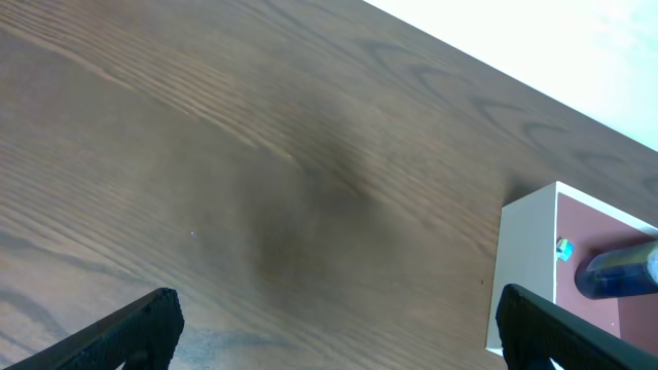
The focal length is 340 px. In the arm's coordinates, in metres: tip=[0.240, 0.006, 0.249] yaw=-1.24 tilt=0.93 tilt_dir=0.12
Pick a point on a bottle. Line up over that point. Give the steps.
Bottle: at (620, 273)
Spot straight below the gripper: (255, 331)
Error right in the picture: about 0.386 m
Error up in the picture: about 0.063 m
Picture right, in the arm's axes = (cos(yaw), sin(yaw)) = (cos(-1.24), sin(-1.24)) = (0.325, -0.946)
Picture up, in the arm's axes = (-sin(yaw), cos(yaw)) = (0.946, 0.325)
Move = error right * picture right + error up * picture up = 0.386 * (0.325, -0.946) + 0.063 * (0.946, 0.325) = (0.185, -0.345) m
Target = tip + move = (0.240, 0.006) + (0.185, -0.345) = (0.425, -0.339) m
Distance to move = sqrt(0.185^2 + (-0.345)^2) = 0.391 m
Lined up already (within 0.02 m)? 0.391 >= 0.02, so no
